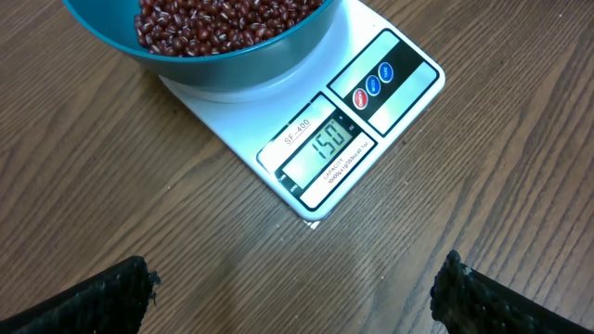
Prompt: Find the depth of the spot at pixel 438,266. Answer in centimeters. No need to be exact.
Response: 20 centimeters

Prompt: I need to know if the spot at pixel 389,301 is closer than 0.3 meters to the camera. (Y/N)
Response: Y

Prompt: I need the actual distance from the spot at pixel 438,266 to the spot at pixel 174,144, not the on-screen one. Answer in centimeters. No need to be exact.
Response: 21 centimeters

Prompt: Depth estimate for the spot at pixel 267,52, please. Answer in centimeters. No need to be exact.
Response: 14 centimeters

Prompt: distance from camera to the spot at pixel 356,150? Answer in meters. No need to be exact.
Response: 0.21 meters

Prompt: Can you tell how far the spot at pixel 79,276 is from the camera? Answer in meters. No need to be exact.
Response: 0.21 meters

